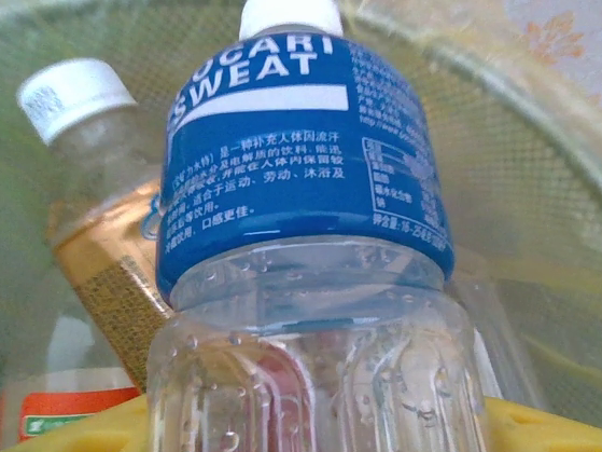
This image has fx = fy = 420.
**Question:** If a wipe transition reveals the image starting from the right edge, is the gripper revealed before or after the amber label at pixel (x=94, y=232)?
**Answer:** Before.

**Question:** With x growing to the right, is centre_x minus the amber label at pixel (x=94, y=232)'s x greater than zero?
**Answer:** Yes.

